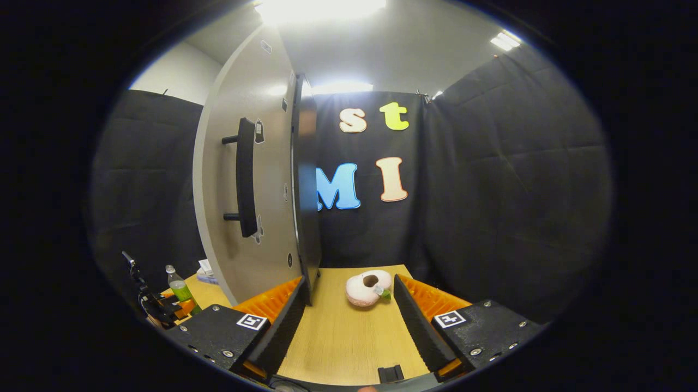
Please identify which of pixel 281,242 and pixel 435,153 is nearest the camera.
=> pixel 281,242
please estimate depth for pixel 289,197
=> ~0.414 meters
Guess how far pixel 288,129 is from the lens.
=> ~0.400 meters
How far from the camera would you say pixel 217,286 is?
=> ~0.540 meters
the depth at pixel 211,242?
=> ~0.127 meters
